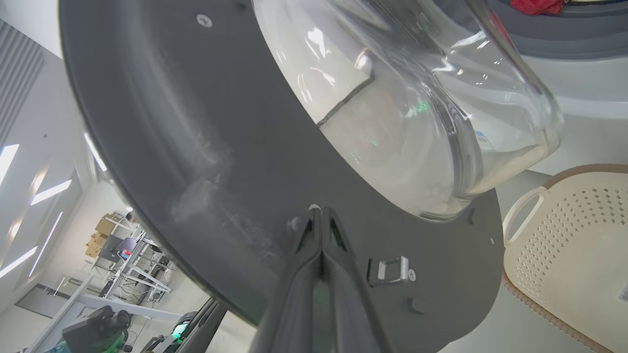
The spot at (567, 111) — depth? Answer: The range from the camera to the spot at (567, 111) is 13.6 in.
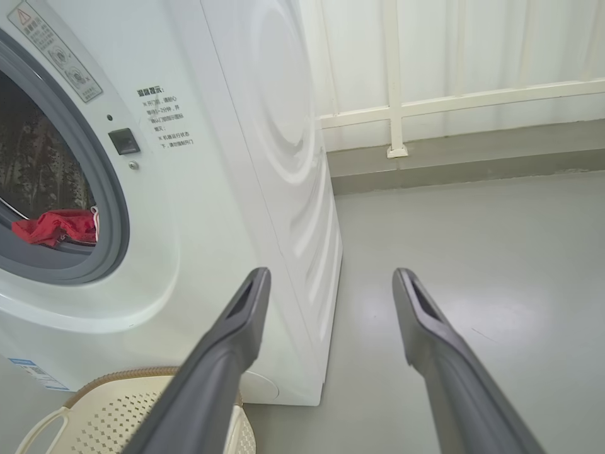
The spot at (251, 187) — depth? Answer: The range from the camera to the spot at (251, 187) is 12.7 in.
